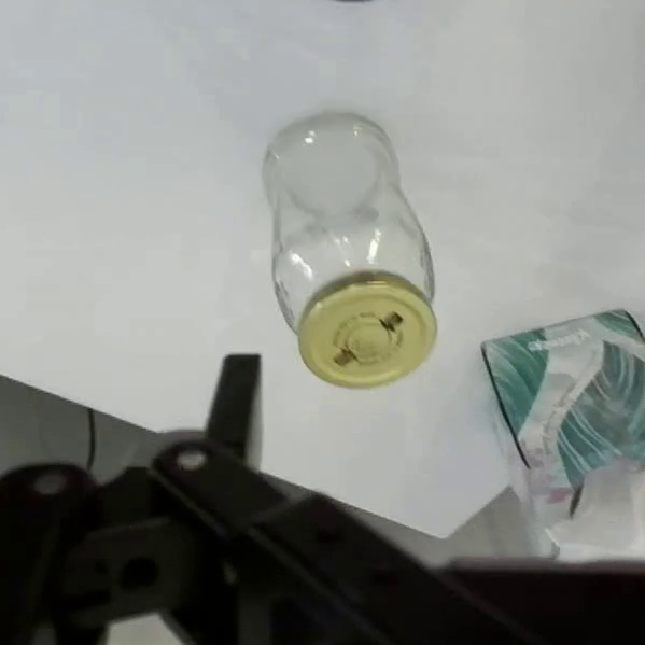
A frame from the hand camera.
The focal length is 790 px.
A gripper closing on the lid needs an opening of about 0.06 m.
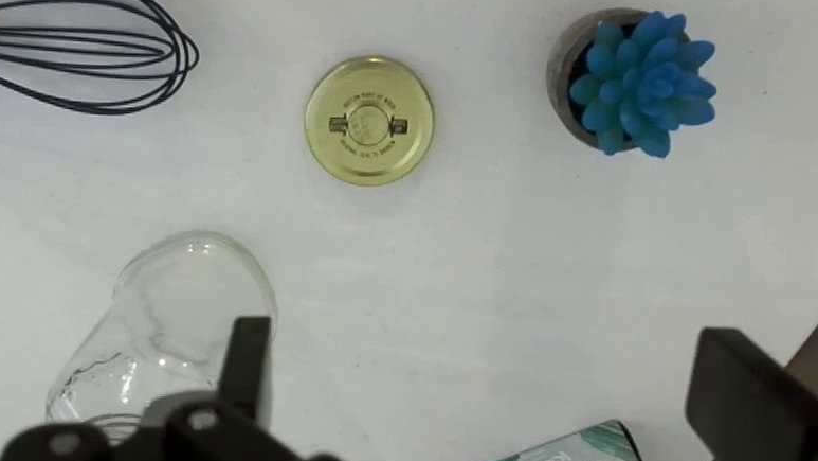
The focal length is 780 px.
A gripper closing on the round gold metal lid needs an opening of about 0.07 m.
